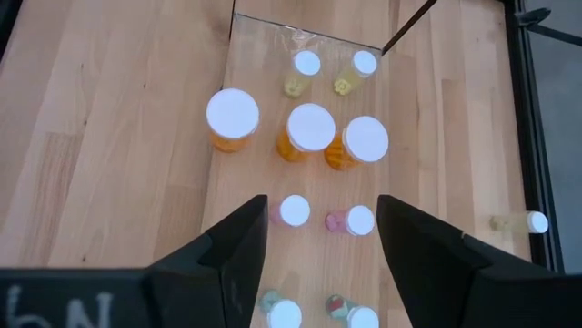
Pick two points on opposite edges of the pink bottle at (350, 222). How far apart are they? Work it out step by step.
Actual size ≈ 2.2 cm
Edge pixels: (350, 209), (350, 233)
Size in the image = 233 − 209 = 24 px
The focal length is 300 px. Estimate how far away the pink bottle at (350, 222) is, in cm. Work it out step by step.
Depth = focal length × actual size / size in the image = 300 × 2.2 / 24 = 27.5 cm
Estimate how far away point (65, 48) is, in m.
0.338
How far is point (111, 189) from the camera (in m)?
0.317
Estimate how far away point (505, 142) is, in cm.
47.3
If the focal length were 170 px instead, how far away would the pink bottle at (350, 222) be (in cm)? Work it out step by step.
Depth = focal length × actual size / size in the image = 170 × 2.2 / 24 = 15.6 cm
